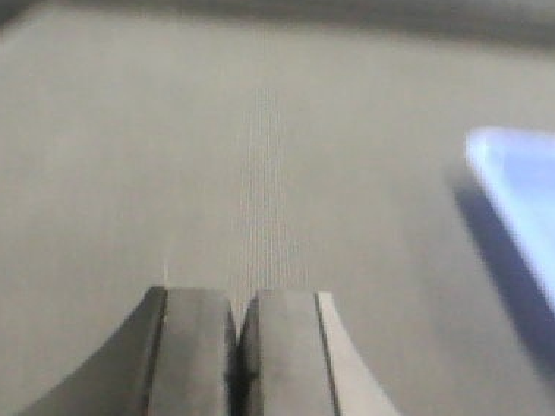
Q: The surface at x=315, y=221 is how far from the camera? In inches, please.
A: That's 18.9 inches.
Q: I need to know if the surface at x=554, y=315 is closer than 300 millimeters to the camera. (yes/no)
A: No
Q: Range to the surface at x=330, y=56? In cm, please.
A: The camera is 82.5 centimeters from the surface at x=330, y=56.
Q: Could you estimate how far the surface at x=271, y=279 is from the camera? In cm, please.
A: Estimated at 41.0 centimeters.
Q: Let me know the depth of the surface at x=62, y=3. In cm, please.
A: The surface at x=62, y=3 sits about 87.3 centimeters away.
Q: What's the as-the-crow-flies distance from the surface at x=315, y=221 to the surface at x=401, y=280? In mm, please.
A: It comes to 77 millimeters.
